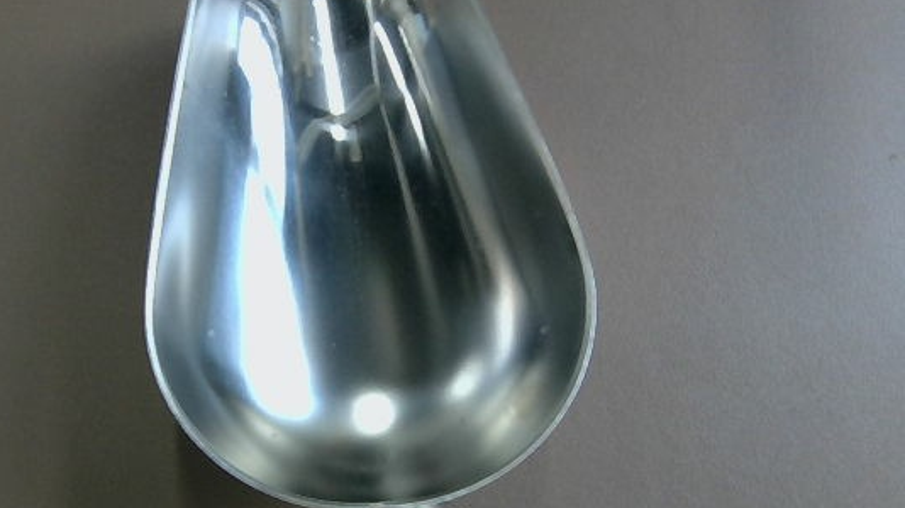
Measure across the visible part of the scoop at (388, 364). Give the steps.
Physical size ≈ 9.4 cm
Opposite edges: (153, 364), (585, 364)
Apparent size = 585 - 153 = 432 px
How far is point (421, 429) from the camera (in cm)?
18.5
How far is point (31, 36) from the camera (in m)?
0.22
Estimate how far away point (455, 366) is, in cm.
19.0
